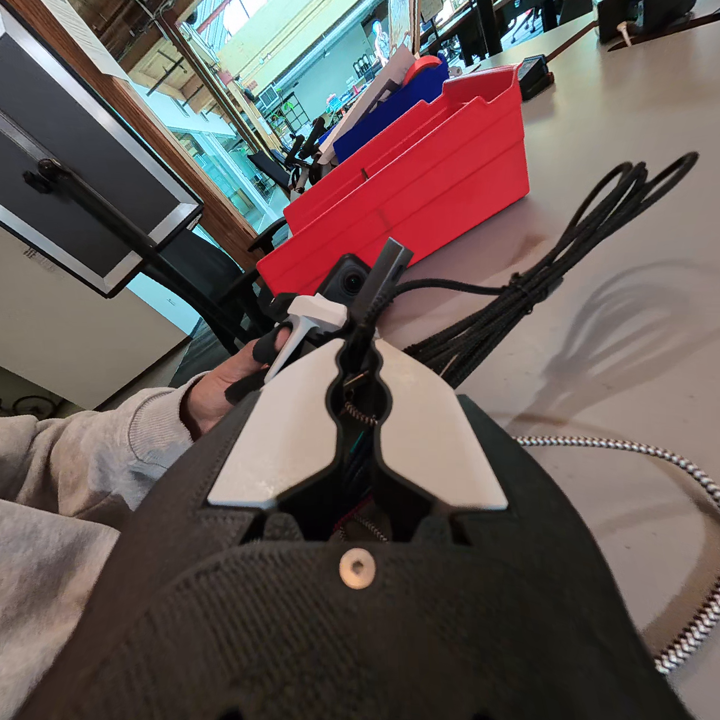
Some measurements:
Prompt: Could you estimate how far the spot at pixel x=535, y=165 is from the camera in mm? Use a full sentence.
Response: The z-distance from the camera to the spot at pixel x=535, y=165 is 334 mm.

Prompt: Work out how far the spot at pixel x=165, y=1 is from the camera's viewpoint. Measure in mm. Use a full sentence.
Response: The spot at pixel x=165, y=1 lies at roughly 4065 mm from the camera.

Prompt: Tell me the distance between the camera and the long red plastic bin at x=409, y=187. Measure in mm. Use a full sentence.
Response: The long red plastic bin at x=409, y=187 appears at a camera distance of 280 mm.

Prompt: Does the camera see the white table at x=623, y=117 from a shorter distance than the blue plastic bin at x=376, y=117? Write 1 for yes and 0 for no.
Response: 1

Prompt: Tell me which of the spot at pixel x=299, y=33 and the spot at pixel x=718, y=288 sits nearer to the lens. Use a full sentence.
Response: Out of the spot at pixel x=299, y=33 and the spot at pixel x=718, y=288, closest to the camera is the spot at pixel x=718, y=288.

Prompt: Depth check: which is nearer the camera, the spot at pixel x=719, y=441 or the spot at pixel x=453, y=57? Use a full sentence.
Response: Weighing the spot at pixel x=719, y=441 against the spot at pixel x=453, y=57 for camera distance, the nearer is the spot at pixel x=719, y=441.

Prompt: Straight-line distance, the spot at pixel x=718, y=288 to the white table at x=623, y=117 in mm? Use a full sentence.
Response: A straight line from the spot at pixel x=718, y=288 to the white table at x=623, y=117 would be 263 mm long.

